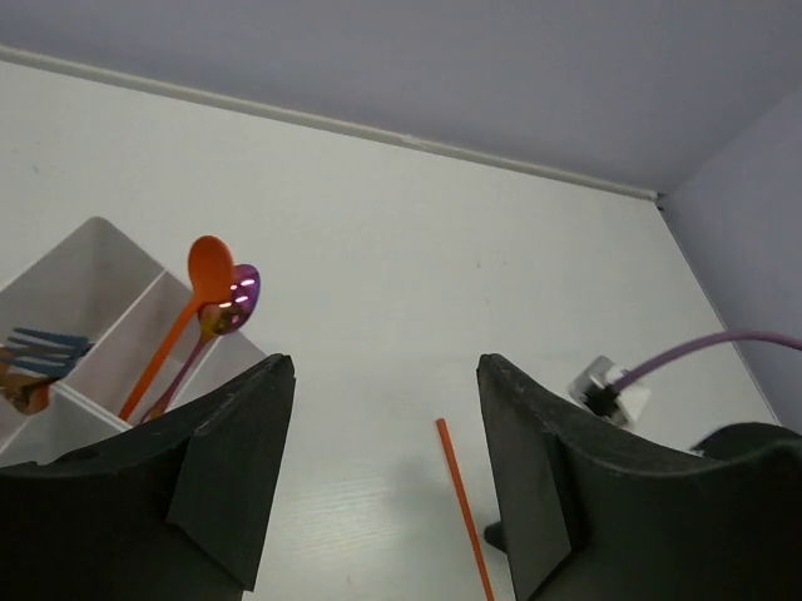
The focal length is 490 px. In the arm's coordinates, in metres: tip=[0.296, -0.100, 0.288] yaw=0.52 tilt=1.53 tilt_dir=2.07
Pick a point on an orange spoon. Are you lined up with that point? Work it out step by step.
Orange spoon: at (209, 256)
Where the gripper would land if lowered straight down: (247, 537)
Error right in the image ≈ -0.068 m
Error up in the image ≈ 0.132 m
Image right, in the arm's axes = (cos(yaw), sin(yaw)) = (cos(0.52), sin(0.52)) = (0.868, 0.497)
Image up, in the arm's axes = (-sin(yaw), cos(yaw)) = (-0.497, 0.868)
Move = error right × image right + error up × image up = -0.068 × (0.868, 0.497) + 0.132 × (-0.497, 0.868) = (-0.125, 0.081) m
Target = tip + move = (0.296, -0.100) + (-0.125, 0.081) = (0.171, -0.019) m
Length of the move = √((-0.125)² + 0.081²) = 0.149 m
Lined up (within 0.02 m)? 0.149 ≥ 0.02, so no
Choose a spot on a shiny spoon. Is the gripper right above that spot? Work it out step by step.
Shiny spoon: at (223, 318)
Where the gripper would land if lowered straight down: (247, 537)
Error right in the image ≈ -0.052 m
Error up in the image ≈ 0.111 m
Image right, in the arm's axes = (cos(yaw), sin(yaw)) = (cos(0.52), sin(0.52)) = (0.868, 0.497)
Image up, in the arm's axes = (-sin(yaw), cos(yaw)) = (-0.497, 0.868)
Move = error right × image right + error up × image up = -0.052 × (0.868, 0.497) + 0.111 × (-0.497, 0.868) = (-0.100, 0.071) m
Target = tip + move = (0.296, -0.100) + (-0.100, 0.071) = (0.196, -0.029) m
Length of the move = √((-0.100)² + 0.071²) = 0.123 m
Lined up (within 0.02 m)? 0.123 ≥ 0.02, so no
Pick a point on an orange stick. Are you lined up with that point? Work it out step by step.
Orange stick: at (441, 422)
Where the gripper would land if lowered straight down: (247, 537)
Error right in the image ≈ 0.160 m
Error up in the image ≈ 0.113 m
Image right, in the arm's axes = (cos(yaw), sin(yaw)) = (cos(0.52), sin(0.52)) = (0.868, 0.497)
Image up, in the arm's axes = (-sin(yaw), cos(yaw)) = (-0.497, 0.868)
Move = error right × image right + error up × image up = 0.160 × (0.868, 0.497) + 0.113 × (-0.497, 0.868) = (0.083, 0.178) m
Target = tip + move = (0.296, -0.100) + (0.083, 0.178) = (0.379, 0.078) m
Length of the move = √(0.083² + 0.178²) = 0.196 m
Lined up (within 0.02 m)? 0.196 ≥ 0.02, so no
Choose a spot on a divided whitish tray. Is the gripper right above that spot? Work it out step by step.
Divided whitish tray: at (98, 288)
Where the gripper would land if lowered straight down: (247, 537)
Error right in the image ≈ -0.137 m
Error up in the image ≈ 0.135 m
Image right, in the arm's axes = (cos(yaw), sin(yaw)) = (cos(0.52), sin(0.52)) = (0.868, 0.497)
Image up, in the arm's axes = (-sin(yaw), cos(yaw)) = (-0.497, 0.868)
Move = error right × image right + error up × image up = -0.137 × (0.868, 0.497) + 0.135 × (-0.497, 0.868) = (-0.186, 0.049) m
Target = tip + move = (0.296, -0.100) + (-0.186, 0.049) = (0.110, -0.051) m
Length of the move = √((-0.186)² + 0.049²) = 0.192 m
Lined up (within 0.02 m)? 0.192 ≥ 0.02, so no
